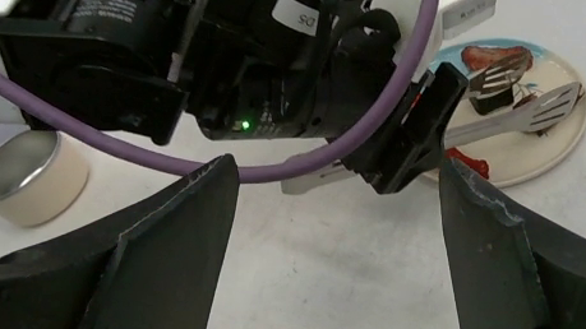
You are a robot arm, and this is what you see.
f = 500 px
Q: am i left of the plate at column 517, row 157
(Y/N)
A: Y
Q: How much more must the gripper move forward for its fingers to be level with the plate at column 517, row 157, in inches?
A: 7.4 inches
